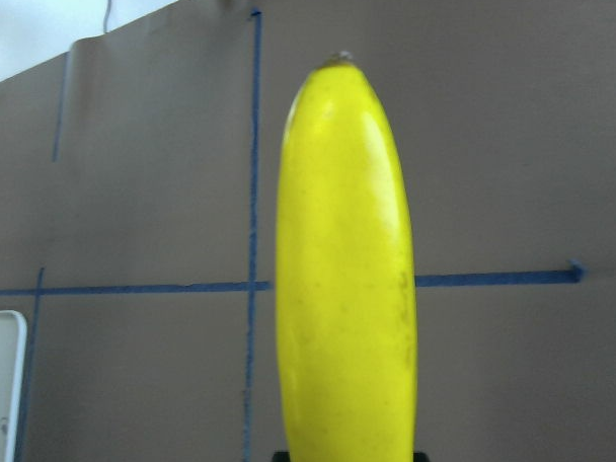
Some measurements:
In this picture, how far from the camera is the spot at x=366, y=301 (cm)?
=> 11.2
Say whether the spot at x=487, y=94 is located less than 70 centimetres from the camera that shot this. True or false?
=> true
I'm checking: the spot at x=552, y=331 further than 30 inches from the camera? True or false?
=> false
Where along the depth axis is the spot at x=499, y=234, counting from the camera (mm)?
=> 385
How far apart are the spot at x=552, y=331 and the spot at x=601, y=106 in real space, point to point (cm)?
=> 17.9
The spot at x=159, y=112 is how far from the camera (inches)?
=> 24.9
